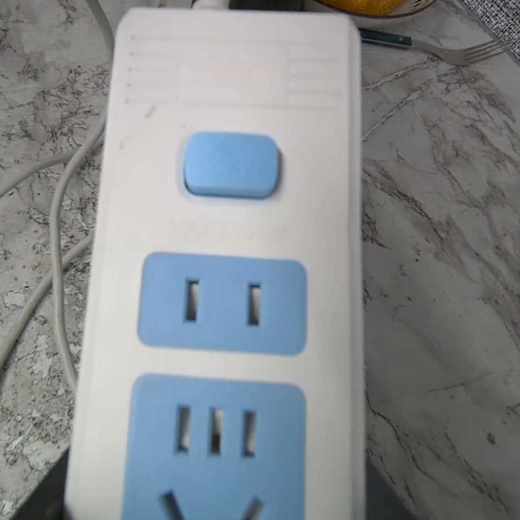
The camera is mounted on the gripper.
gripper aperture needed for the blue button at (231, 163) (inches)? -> 0.5 inches
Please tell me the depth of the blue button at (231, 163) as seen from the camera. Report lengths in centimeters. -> 7.9 centimeters
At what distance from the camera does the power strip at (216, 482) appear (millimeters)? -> 64 millimeters
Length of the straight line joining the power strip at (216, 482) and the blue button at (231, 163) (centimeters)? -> 5.6 centimeters
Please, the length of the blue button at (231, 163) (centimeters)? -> 2.0 centimeters
